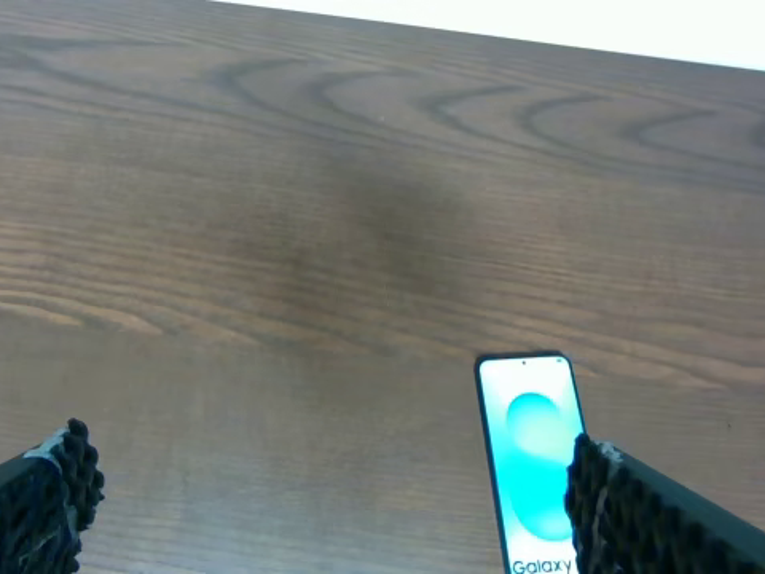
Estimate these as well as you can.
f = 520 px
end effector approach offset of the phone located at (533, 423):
0.230 metres.
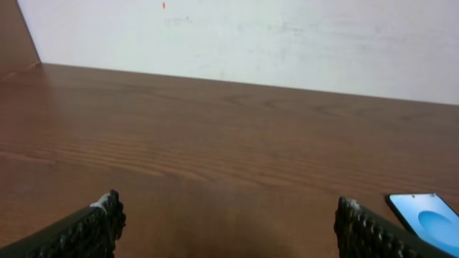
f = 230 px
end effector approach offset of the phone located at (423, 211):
0.145 metres.
